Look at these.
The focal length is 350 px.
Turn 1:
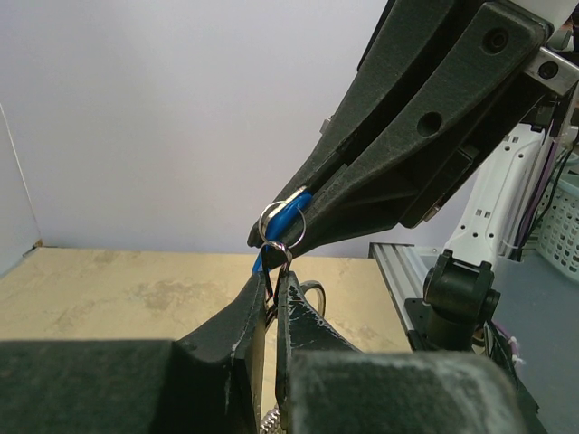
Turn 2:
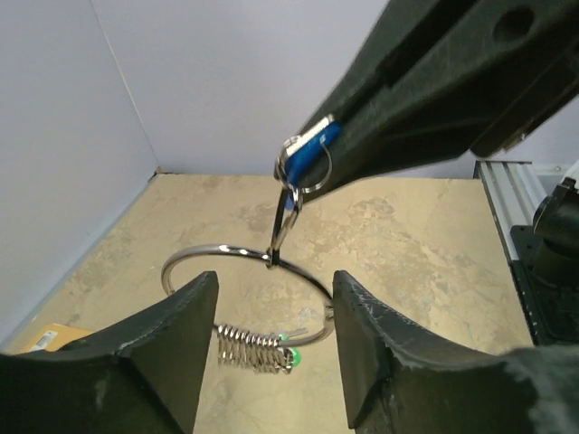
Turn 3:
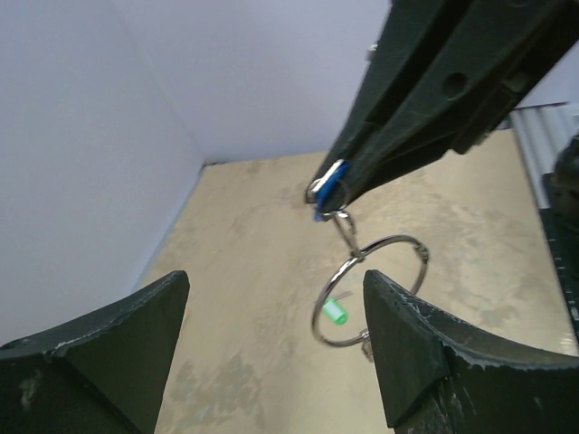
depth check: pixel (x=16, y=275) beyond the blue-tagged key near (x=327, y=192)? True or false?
True.
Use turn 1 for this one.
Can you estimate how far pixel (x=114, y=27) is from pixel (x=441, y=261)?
Approx. 65.3 cm.
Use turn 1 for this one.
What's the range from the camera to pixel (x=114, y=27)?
Approx. 60.3 cm.
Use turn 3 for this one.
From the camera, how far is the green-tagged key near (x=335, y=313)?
Approx. 52.6 cm.
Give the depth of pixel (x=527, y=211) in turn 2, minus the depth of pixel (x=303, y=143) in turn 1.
-10.3 cm.
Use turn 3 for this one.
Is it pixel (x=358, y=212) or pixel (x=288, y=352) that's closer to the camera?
Pixel (x=288, y=352).
